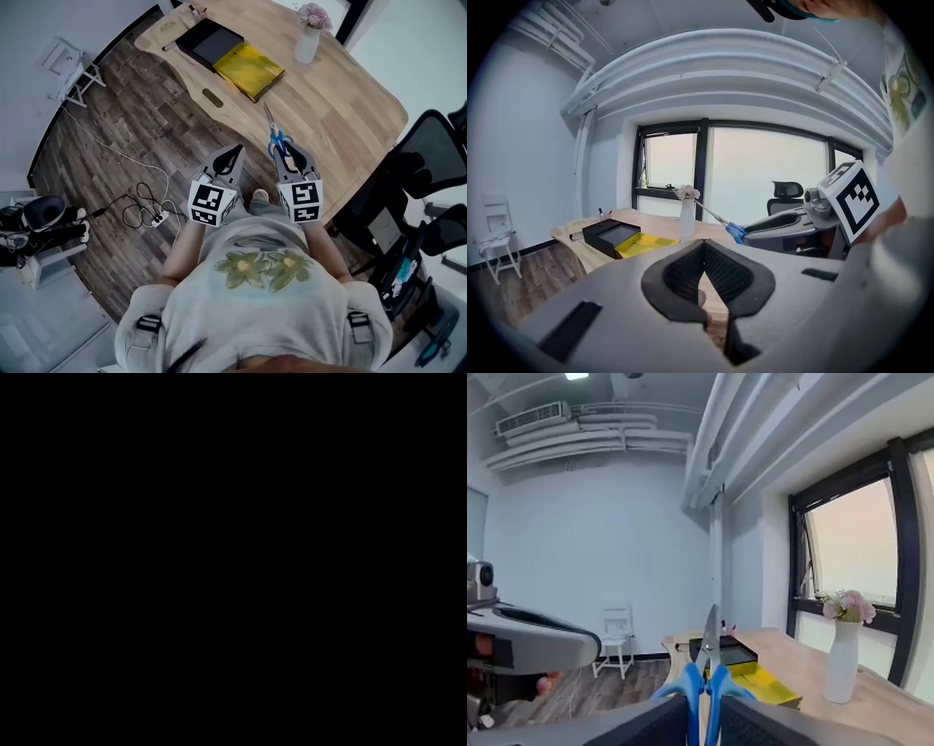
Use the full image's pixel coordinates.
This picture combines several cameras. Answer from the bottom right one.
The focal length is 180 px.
**How far is the surface at [602, 493] from the surface at [757, 513]?**
Around 1.93 m, point to point.

**I need the actual distance from the surface at [713, 578] to the surface at [593, 620], not the on-screen one.**
It's about 1.60 m.

**The surface at [637, 630] or the surface at [798, 598], which one's closer?**
The surface at [798, 598] is closer.

**I'd like to know the distance between the surface at [637, 630] and the surface at [798, 598].**
Somewhere around 1.89 m.

**Need depth of the surface at [757, 513] from the camera.**
1.58 m.

**Tell me the distance from the viewpoint to the surface at [713, 578].**
2.06 m from the camera.

**Is the surface at [593, 620] less than 4.6 m out from the lens?**
Yes.

